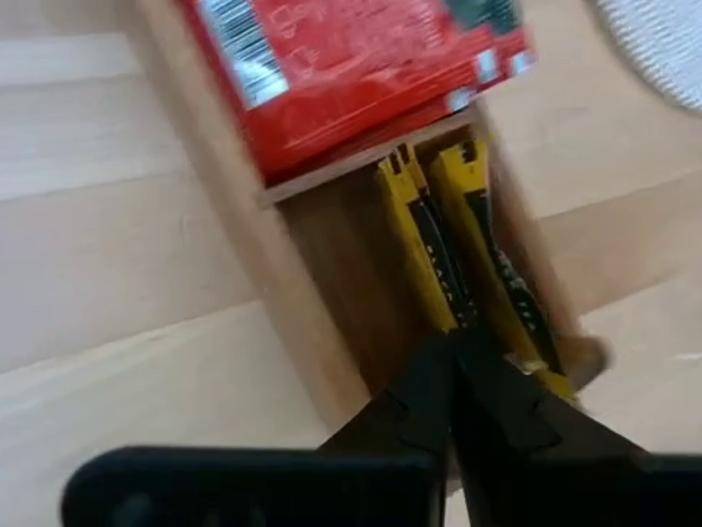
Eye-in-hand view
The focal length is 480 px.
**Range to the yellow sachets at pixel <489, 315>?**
13.9 cm

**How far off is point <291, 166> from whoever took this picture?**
13.0 cm

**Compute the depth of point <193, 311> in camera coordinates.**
15.6 cm

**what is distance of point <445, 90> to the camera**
12.2 cm

